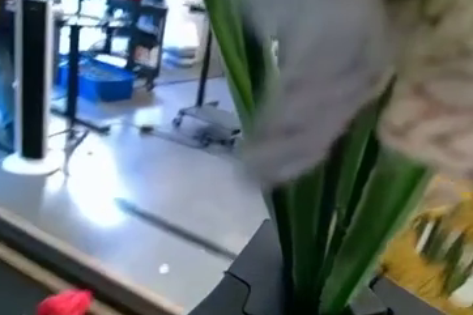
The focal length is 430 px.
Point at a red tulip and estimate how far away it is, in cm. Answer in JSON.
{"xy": [62, 310], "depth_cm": 37.1}
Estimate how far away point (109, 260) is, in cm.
182.9
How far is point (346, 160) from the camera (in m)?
0.060
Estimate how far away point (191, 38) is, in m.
4.201
